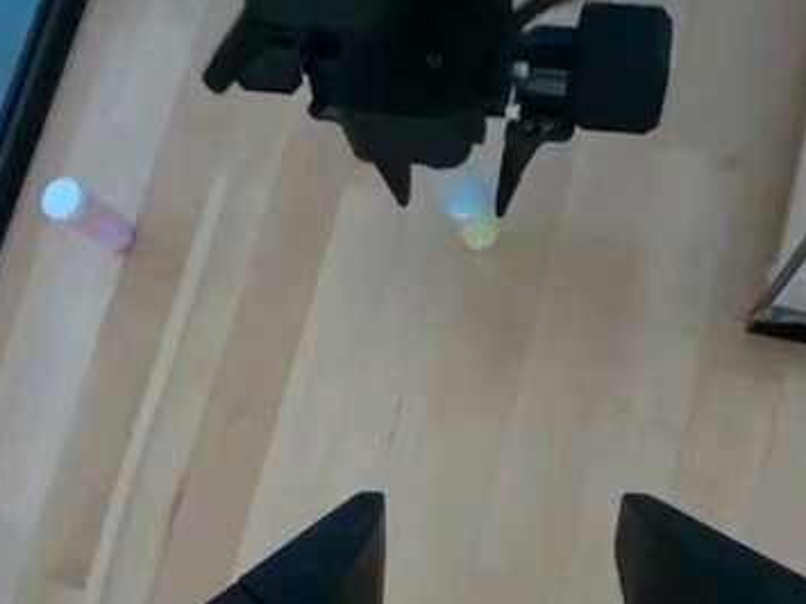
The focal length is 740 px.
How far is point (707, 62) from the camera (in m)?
0.44
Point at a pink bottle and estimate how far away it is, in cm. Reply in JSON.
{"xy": [76, 210], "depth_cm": 44.2}
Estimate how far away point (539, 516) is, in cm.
41.4
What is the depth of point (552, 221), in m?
0.45
